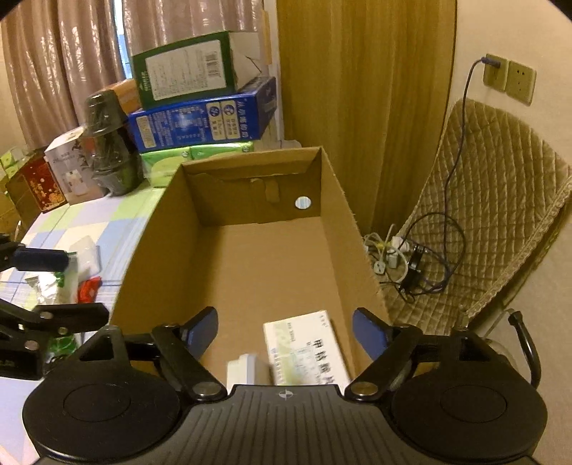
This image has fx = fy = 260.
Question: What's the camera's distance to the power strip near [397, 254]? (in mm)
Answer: Around 740 mm

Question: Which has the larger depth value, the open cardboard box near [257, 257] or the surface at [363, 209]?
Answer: The surface at [363, 209]

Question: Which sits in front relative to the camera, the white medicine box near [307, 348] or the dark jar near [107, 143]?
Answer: The white medicine box

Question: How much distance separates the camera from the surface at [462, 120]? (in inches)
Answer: Around 19.6 in

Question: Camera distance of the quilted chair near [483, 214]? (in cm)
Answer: Around 48.4 cm

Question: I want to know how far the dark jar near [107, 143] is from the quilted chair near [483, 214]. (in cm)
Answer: Around 85.3 cm

